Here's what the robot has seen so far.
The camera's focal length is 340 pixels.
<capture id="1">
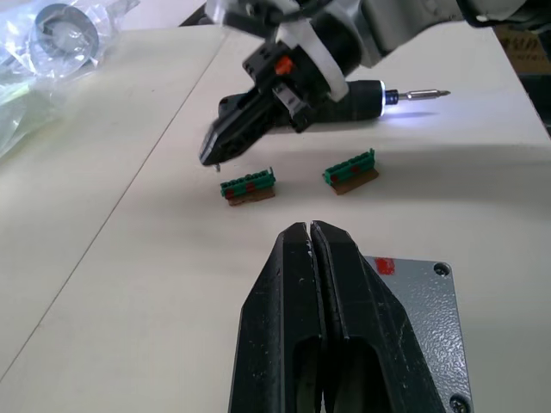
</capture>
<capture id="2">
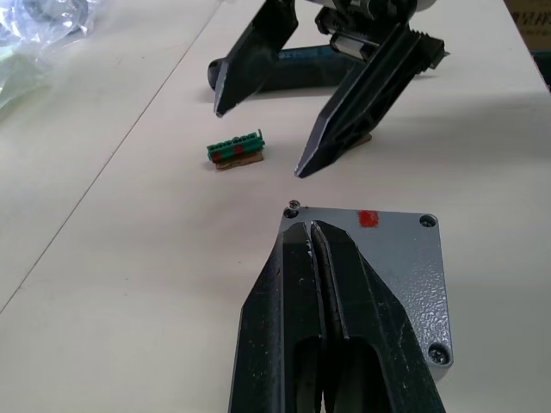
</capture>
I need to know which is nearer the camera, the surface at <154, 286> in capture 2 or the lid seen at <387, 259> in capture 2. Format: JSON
{"answer": "lid seen at <387, 259> in capture 2"}
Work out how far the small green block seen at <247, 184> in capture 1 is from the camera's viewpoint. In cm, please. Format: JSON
{"answer_cm": 29.5}
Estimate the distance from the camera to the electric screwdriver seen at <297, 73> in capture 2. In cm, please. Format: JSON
{"answer_cm": 32.6}
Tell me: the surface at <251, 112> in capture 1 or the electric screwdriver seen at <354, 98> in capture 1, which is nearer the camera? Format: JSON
{"answer": "surface at <251, 112> in capture 1"}
